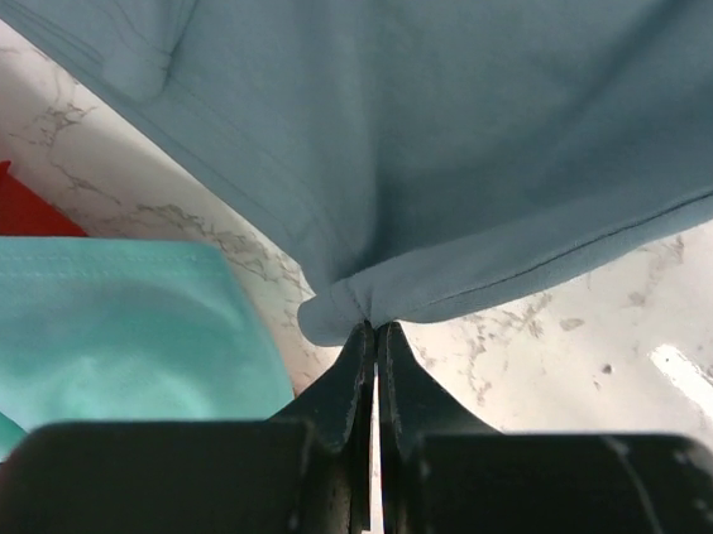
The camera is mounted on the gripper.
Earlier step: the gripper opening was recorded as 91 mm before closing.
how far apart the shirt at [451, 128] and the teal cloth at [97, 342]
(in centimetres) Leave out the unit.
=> 15.7
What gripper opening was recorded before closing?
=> 91 mm
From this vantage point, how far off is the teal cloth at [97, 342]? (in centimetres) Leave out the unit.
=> 18.2
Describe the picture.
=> A black gripper pinches the edge of a grey-blue cloth on a white marbled surface, with a teal cloth and a bit of something red at the left.
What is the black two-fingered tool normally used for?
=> Gripping and holding things
